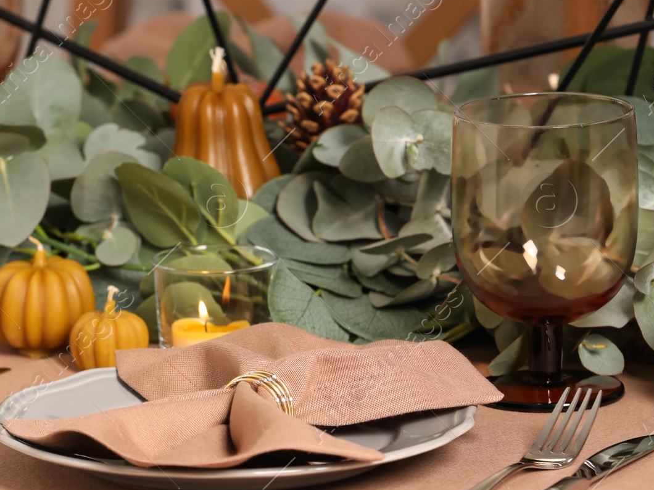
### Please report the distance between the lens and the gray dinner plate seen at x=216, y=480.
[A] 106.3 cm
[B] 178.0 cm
[A] 106.3 cm

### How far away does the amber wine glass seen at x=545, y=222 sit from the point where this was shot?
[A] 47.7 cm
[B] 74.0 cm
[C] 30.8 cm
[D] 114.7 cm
[D] 114.7 cm

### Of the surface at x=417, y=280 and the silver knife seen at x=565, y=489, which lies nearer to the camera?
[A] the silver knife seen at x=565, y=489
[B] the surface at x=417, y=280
[A] the silver knife seen at x=565, y=489

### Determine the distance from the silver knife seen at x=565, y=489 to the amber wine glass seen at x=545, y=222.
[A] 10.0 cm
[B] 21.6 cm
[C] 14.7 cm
[C] 14.7 cm

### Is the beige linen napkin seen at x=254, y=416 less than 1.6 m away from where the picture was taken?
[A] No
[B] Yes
[B] Yes

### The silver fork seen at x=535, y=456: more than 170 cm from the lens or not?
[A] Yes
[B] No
[B] No

